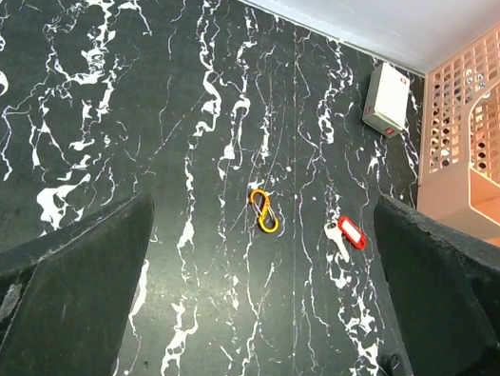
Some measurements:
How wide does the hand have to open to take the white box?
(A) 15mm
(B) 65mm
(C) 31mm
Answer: (B) 65mm
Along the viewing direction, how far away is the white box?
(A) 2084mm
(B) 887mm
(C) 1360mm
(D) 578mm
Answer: (D) 578mm
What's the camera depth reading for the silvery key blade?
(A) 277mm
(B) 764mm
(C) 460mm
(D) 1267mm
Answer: (C) 460mm
